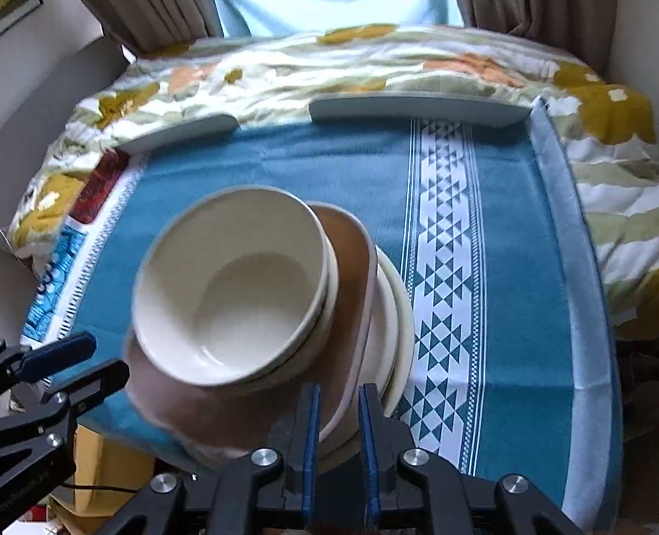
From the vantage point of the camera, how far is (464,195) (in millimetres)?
282

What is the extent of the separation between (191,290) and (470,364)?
0.19 meters

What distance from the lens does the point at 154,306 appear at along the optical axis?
162mm

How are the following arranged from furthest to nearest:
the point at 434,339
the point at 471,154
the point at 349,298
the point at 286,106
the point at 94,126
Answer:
the point at 94,126
the point at 286,106
the point at 471,154
the point at 434,339
the point at 349,298

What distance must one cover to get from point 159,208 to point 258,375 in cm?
33.1

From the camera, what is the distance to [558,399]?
0.577 feet

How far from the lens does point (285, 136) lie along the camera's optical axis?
378 mm

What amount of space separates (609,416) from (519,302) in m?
0.11

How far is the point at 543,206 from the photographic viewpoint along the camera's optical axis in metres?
0.26

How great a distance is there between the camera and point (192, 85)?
0.94 m

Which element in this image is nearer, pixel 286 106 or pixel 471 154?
pixel 471 154

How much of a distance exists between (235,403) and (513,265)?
22.7 centimetres

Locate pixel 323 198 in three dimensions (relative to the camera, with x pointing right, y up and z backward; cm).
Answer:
(-0.6, 6.7, -31.1)

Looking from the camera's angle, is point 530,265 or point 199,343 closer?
point 199,343

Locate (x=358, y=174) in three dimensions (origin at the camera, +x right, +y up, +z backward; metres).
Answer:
(0.028, 0.095, -0.320)

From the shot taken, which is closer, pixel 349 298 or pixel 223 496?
pixel 223 496

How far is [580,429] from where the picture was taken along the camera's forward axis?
15.7 cm

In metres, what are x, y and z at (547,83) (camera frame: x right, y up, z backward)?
(0.602, 0.548, -0.661)

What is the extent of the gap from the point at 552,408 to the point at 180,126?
54.4 cm

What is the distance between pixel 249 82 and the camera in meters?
0.87

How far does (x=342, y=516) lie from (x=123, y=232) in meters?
0.41

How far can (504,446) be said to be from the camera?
17.0cm

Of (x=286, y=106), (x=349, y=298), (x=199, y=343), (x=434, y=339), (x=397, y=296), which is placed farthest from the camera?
(x=286, y=106)
